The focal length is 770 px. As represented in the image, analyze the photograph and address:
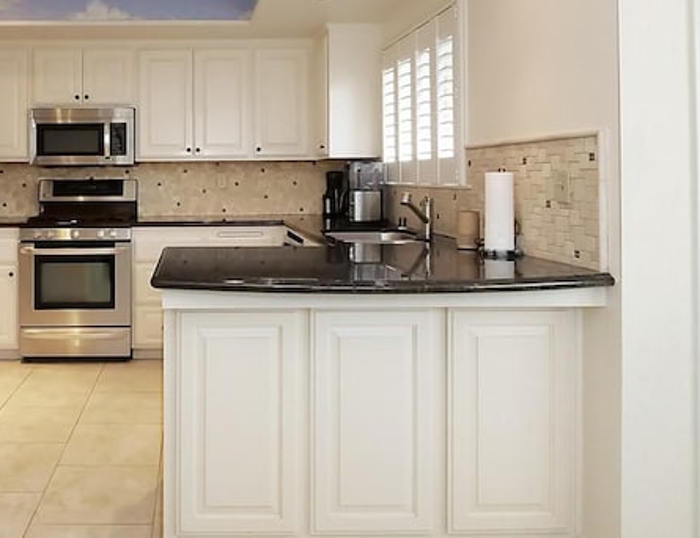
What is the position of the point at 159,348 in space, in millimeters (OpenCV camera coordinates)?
(-1319, 551, 5314)

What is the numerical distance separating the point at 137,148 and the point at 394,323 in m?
3.65

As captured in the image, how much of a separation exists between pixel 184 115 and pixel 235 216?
34.4 inches

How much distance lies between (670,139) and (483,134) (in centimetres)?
115

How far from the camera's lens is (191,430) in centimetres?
231

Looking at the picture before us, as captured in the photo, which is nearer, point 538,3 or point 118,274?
point 538,3

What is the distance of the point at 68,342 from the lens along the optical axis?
515 cm

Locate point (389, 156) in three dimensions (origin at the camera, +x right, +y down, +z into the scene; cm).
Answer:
(24, -70, 482)

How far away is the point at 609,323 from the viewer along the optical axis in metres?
2.26

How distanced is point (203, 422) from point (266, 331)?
335mm

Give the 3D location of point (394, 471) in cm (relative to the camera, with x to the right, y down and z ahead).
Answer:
(13, 61, 237)

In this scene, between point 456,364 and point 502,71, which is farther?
point 502,71

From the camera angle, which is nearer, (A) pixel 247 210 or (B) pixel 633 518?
(B) pixel 633 518

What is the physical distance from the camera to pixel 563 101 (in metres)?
2.56

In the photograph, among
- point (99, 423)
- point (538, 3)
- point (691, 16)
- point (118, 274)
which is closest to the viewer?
point (691, 16)

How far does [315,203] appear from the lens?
5.98 metres

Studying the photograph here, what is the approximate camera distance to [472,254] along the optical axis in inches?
124

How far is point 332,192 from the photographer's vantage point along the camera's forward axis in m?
5.67

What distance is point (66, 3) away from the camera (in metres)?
4.90

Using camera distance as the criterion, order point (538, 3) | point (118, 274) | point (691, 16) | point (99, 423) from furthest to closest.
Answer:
point (118, 274), point (99, 423), point (538, 3), point (691, 16)

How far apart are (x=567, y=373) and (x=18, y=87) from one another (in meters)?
4.46

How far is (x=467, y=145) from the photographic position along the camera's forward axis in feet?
11.4

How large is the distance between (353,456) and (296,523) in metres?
0.27
